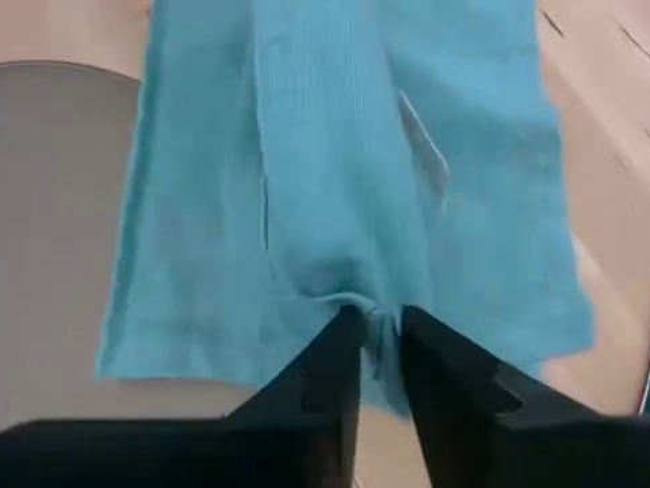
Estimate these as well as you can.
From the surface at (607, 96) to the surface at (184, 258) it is 0.228 m.
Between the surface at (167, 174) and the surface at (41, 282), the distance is 0.088 m.
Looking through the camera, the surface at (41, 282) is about 0.232 m away.
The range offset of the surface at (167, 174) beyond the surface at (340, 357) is 0.151 m.
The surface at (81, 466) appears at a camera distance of 0.036 m.
